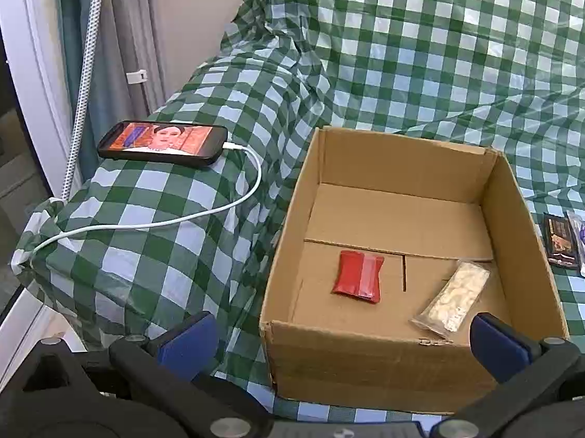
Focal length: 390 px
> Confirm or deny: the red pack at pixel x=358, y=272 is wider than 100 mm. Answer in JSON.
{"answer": false}
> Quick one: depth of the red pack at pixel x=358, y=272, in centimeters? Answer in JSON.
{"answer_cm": 46.7}
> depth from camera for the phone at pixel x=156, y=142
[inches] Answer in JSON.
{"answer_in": 16.4}
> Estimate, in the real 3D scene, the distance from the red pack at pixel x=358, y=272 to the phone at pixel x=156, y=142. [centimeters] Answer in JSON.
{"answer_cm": 29.1}
